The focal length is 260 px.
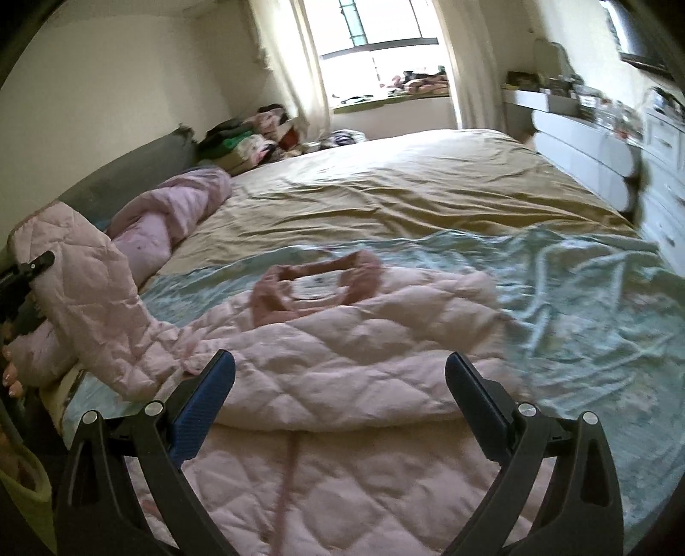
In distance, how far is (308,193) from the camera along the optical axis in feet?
3.095

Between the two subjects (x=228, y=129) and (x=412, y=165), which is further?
(x=228, y=129)

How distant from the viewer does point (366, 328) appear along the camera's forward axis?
0.324 meters

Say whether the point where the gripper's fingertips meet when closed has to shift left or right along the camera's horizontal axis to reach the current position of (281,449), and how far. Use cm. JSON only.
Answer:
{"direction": "left", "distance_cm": 6.7}

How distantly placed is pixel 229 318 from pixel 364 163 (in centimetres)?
89.3

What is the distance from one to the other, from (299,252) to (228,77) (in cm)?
298.6

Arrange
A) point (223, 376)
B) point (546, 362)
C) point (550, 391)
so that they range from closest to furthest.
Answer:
1. point (223, 376)
2. point (550, 391)
3. point (546, 362)

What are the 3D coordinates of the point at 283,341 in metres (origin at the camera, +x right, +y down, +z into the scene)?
(-0.074, 0.079, 0.330)

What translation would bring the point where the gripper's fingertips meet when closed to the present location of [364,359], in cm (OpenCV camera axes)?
(2.7, 5.4, 16.6)

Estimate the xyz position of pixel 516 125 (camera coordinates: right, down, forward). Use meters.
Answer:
(1.728, -1.531, 1.795)

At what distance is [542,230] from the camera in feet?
1.289

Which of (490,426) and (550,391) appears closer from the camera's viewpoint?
(490,426)

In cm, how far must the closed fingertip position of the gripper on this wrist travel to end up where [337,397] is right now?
14.3

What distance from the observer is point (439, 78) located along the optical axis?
187.1cm

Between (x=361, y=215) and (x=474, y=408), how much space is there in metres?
0.636

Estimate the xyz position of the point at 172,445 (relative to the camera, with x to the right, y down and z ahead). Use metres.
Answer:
(-0.053, 0.051, 0.057)

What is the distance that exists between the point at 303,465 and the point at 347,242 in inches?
18.41

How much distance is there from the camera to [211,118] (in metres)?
2.158

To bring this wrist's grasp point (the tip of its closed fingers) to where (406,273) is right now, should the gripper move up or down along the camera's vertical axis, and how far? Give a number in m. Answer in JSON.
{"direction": "up", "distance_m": 0.049}

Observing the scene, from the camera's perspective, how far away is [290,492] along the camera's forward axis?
0.202 metres

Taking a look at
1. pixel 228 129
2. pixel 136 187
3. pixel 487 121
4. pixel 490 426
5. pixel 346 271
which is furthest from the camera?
pixel 487 121

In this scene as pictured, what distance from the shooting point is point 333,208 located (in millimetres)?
763

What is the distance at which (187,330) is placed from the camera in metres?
0.451

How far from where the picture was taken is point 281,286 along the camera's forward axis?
481 millimetres

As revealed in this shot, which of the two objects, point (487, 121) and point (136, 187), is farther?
point (487, 121)

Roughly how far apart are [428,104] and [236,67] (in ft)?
7.075

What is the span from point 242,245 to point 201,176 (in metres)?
0.630
